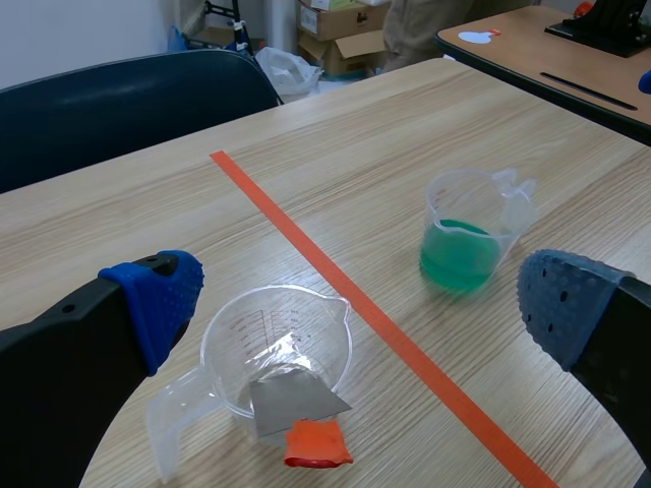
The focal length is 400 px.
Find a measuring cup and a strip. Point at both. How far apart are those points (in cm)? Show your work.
Measuring cup: pixel (480, 212), depth ≈ 40.3 cm
Strip: pixel (486, 431), depth ≈ 29.8 cm
Gap in the image plane ≈ 17.8 cm
Depth gap = 40.3 - 29.8 = 10.5 cm
Straight-line distance = √(gap in the image plane² + depth gap²) = √(17.8² + 10.5²) = 20.7 cm
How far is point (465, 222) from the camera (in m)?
0.42
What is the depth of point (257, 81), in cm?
62.2
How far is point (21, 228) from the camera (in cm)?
42.6
